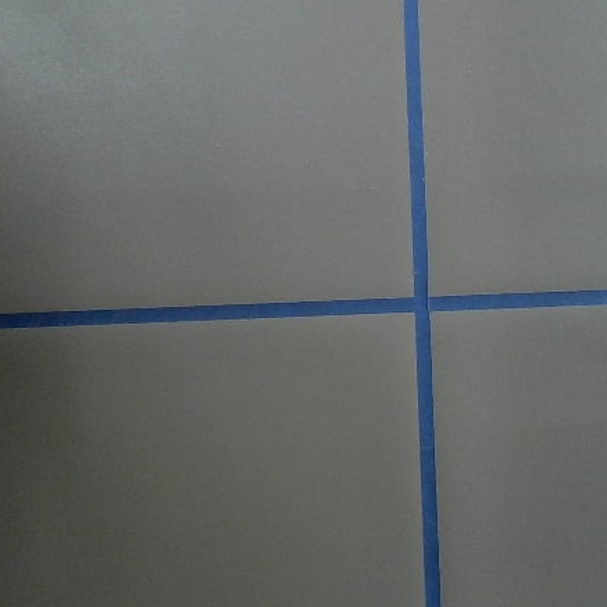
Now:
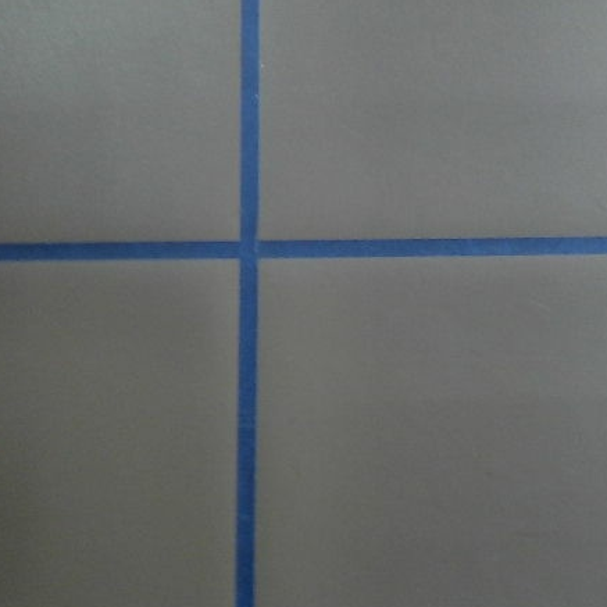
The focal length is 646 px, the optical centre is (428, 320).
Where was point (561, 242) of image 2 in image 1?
out of view
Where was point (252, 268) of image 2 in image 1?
[425, 319]
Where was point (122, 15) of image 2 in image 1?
[312, 117]
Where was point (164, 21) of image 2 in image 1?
[346, 120]
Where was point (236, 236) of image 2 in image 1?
[411, 293]
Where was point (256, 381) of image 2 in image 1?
[432, 411]
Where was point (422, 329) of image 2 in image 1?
[566, 366]
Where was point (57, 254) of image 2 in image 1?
[269, 313]
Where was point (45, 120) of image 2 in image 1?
[254, 204]
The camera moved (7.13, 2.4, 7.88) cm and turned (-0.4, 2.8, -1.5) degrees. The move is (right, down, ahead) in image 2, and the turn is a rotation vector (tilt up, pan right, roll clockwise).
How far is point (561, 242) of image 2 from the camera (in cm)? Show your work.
Match in image 1: out of view, so can't triangulate
Estimated depth ≈ 35.2 cm
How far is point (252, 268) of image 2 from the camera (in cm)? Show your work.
Match in image 1: (425, 319)
Lens distortion: small
Without the rotation = (425, 319) rotated by (0.4, -2.8, 1.5) degrees = (393, 314)
Shift in x = 393 - 252 = 141 px
Pixels from centre = 393 - 428 = -35 px
Depth = (focal length * move right - pixels from centre * move ahead) / shift = (646 * 7.13 - (-35) * 7.88) / 141 = (4605.98 - (-275.8)) / 141 = 4881.78 / 141 = 34.6 cm
